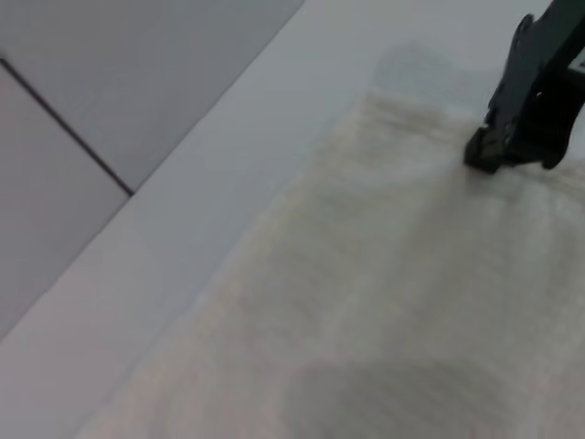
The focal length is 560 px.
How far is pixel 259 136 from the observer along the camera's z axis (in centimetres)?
45.3

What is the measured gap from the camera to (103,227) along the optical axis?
1.496 ft

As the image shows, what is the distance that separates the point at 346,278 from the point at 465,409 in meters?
0.105

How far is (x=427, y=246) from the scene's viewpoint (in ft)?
1.160

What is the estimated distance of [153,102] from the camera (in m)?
0.442

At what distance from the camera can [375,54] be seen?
0.460m

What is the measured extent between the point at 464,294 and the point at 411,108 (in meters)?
0.154

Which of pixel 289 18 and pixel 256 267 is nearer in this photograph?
pixel 256 267

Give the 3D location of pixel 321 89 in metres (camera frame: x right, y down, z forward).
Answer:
(0.029, -0.109, 0.459)

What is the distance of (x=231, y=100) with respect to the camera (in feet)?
1.599

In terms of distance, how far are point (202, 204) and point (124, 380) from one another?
14.1 centimetres

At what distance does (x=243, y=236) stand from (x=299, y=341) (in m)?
0.094

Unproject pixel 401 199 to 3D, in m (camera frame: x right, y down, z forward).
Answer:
(0.078, -0.015, 0.377)

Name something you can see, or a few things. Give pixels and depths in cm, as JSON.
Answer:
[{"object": "towel", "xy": [366, 303], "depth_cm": 34.7}, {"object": "grey wall panel", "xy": [110, 63], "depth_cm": 40.0}]

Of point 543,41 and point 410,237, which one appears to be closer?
point 543,41

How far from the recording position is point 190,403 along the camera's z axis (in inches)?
13.78

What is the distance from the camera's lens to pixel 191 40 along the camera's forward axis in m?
0.444
